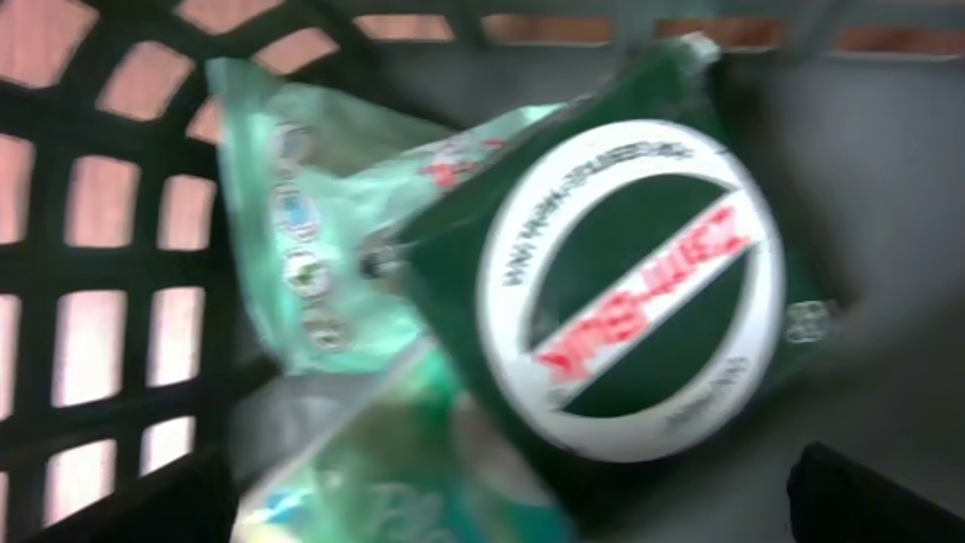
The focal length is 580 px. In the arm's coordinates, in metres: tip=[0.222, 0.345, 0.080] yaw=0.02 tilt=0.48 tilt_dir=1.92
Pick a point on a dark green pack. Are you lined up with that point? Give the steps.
Dark green pack: at (631, 292)
Spot straight below the gripper: (540, 399)
Error right in the picture ≈ 0.022 m
Error up in the picture ≈ 0.031 m
Picture right, in the arm's axes = (cos(yaw), sin(yaw)) = (cos(0.02), sin(0.02)) = (1.000, 0.020)
Picture up, in the arm's axes = (-sin(yaw), cos(yaw)) = (-0.020, 1.000)
Move = error right · picture right + error up · picture up = 0.022 · (1.000, 0.020) + 0.031 · (-0.020, 1.000) = (0.021, 0.031) m
New position = tip + move = (0.222, 0.345) + (0.021, 0.031) = (0.243, 0.376) m
Length of the move = √(0.021² + 0.031²) = 0.037 m
Lined up (within 0.02 m)? 0.037 ≥ 0.02, so no
